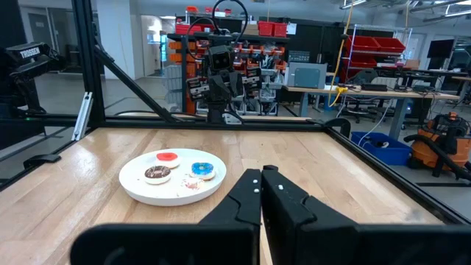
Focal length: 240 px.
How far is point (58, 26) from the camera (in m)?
4.150
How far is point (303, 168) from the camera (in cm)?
53.5
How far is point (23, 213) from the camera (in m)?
0.348
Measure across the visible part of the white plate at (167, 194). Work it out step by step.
Actual size ≈ 18.3 cm
Edge pixels: (119, 177), (224, 177)
Size in pixels = 224 - 119 = 105 px
